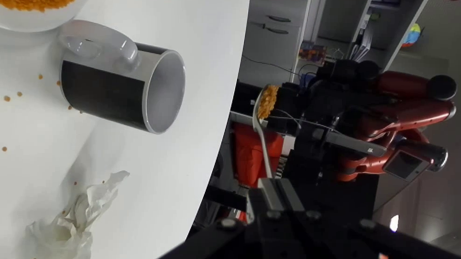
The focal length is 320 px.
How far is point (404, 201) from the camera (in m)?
4.083
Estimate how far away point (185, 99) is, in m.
0.643
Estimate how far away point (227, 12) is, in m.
0.727
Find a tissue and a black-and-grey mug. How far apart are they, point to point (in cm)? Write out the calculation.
Tissue: pixel (61, 237), depth ≈ 36.7 cm
Black-and-grey mug: pixel (122, 73), depth ≈ 29.4 cm
Gap across the image ≈ 19.0 cm
Depth gap = 36.7 - 29.4 = 7.3 cm
Straight-line distance = √(gap across the image² + depth gap²) = √(19.0² + 7.3²) = 20.4 cm
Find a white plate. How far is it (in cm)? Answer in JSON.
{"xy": [28, 21], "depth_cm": 25.2}
